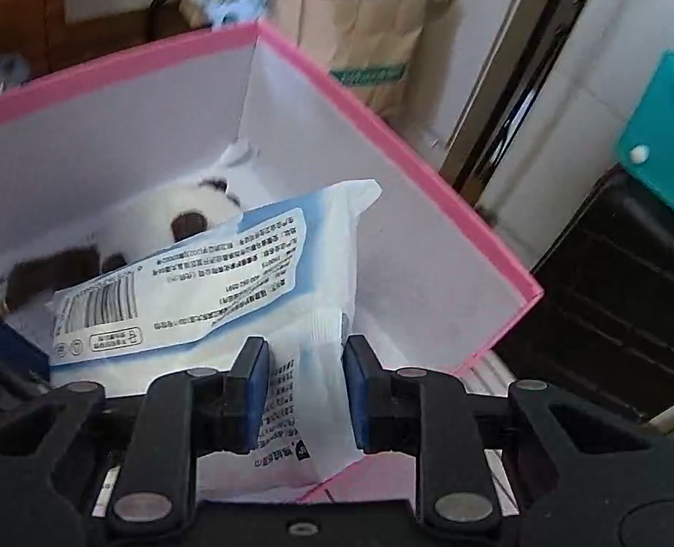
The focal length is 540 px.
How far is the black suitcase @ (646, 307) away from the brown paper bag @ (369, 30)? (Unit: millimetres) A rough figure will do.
716
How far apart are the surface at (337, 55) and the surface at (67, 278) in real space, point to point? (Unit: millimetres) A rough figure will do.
856
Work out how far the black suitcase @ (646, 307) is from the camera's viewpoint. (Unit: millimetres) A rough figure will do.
731
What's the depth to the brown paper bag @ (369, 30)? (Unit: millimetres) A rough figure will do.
991
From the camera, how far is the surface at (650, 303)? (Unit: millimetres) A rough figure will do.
725
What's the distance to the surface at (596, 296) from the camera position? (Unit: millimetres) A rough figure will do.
789
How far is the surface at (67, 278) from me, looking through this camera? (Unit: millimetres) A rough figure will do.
271
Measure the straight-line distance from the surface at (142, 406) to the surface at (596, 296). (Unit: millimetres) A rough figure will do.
831
